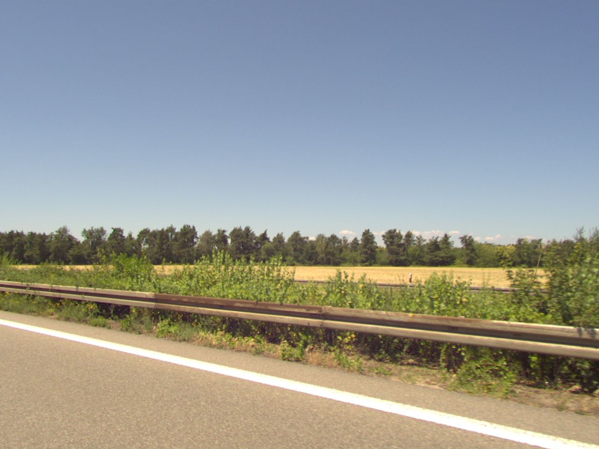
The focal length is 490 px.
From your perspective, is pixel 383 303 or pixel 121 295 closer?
pixel 383 303

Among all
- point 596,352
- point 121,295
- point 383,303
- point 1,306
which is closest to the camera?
point 596,352

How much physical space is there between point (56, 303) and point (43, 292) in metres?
0.52

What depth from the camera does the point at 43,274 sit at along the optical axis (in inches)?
562

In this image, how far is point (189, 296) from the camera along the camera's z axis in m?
8.90

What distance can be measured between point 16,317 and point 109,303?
9.12 ft

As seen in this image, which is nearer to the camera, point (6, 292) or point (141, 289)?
point (141, 289)

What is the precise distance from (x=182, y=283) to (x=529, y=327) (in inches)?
279

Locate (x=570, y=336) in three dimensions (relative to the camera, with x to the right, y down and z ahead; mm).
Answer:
(2752, 1119, 5130)

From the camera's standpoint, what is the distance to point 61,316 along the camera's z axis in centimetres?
1122

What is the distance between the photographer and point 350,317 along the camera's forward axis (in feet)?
21.9

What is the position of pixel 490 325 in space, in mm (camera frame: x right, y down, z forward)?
(2110, 1095, 5548)

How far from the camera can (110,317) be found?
11.4 meters

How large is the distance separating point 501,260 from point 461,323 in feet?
4.90

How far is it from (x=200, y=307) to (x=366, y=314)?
331 cm

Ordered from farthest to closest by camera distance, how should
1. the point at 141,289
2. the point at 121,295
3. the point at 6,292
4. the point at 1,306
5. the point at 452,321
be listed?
the point at 6,292 → the point at 1,306 → the point at 141,289 → the point at 121,295 → the point at 452,321

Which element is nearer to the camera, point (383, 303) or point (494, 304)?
point (494, 304)

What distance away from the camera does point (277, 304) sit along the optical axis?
734cm

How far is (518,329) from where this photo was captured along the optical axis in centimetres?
535

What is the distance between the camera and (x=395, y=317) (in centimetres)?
618

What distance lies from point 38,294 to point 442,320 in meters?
10.6

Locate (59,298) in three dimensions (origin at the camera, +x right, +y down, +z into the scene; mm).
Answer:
(-6099, 1839, 11957)

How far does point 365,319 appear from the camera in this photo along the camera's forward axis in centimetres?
659
